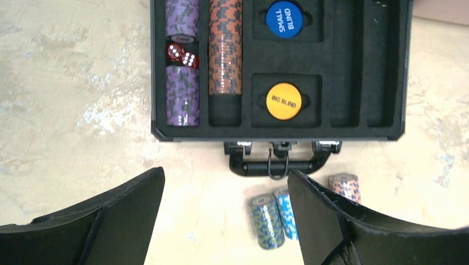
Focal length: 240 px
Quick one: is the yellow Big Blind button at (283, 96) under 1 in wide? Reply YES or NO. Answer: NO
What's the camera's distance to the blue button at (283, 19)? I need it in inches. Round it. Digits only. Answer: 12
